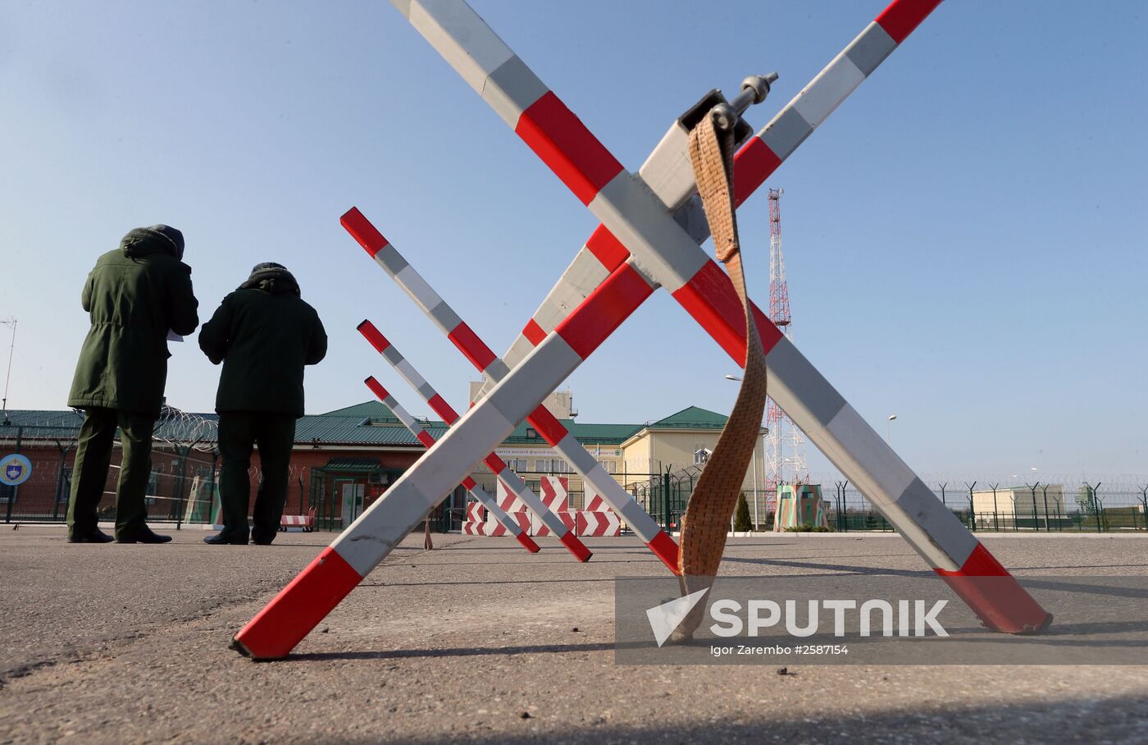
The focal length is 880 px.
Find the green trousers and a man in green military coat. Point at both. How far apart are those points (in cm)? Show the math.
Green trousers: pixel (99, 469), depth ≈ 499.4 cm
Man in green military coat: pixel (125, 374), depth ≈ 481.2 cm
Gap in the image plane ≈ 59.4 cm
Depth gap = 499.4 − 481.2 = 18.2 cm
Distance = √(gap in the image plane² + depth gap²) = √(59.4² + 18.2²) = 62.1 cm
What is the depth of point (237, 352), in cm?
537.4
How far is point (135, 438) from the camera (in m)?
4.87
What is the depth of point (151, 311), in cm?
494.5
